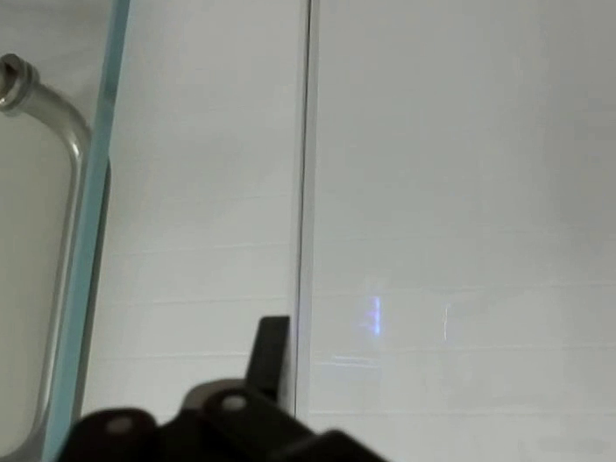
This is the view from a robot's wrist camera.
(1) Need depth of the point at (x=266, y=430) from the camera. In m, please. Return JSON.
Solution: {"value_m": 0.106}
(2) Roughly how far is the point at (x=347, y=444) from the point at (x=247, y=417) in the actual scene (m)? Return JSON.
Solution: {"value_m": 0.022}
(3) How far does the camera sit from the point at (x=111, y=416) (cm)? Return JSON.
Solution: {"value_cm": 10.7}
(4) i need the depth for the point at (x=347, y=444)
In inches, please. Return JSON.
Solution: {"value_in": 3.7}
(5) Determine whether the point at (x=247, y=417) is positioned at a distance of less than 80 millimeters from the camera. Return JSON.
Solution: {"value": false}
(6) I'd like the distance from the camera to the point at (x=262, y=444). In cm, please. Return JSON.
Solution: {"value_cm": 10.2}
